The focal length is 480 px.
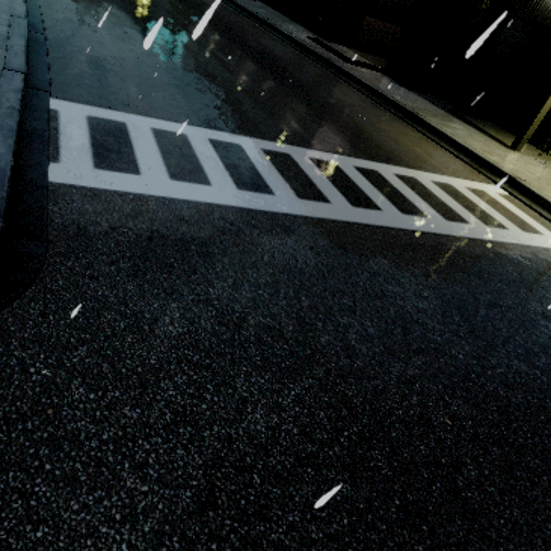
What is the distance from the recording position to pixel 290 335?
4827mm

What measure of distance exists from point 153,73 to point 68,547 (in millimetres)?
10134

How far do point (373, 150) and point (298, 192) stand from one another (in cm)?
438

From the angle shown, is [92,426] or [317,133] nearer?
[92,426]

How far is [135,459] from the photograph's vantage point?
125 inches

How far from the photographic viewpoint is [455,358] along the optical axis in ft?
18.3

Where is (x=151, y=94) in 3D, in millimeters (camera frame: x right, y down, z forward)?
(-2500, -3639, 9311)

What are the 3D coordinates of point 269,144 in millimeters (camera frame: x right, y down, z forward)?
(-149, -2566, 9308)

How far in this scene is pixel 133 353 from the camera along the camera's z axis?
12.8 ft

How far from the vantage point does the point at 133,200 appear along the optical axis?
5825 millimetres

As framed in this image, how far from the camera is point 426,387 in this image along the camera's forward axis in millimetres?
4972

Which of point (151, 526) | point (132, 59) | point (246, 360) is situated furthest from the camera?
point (132, 59)

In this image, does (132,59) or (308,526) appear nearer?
(308,526)

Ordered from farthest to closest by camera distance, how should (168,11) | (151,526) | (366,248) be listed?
1. (168,11)
2. (366,248)
3. (151,526)

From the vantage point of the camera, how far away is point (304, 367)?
4.53 m

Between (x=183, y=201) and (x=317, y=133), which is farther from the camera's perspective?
(x=317, y=133)

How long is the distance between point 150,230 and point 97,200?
781 millimetres

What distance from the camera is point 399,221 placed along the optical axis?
27.4ft

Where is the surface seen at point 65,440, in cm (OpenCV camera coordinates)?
(-138, 108, 310)

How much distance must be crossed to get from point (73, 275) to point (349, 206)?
502cm

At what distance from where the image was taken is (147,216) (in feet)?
18.5

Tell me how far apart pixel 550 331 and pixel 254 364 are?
15.3 feet

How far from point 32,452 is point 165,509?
2.97 ft
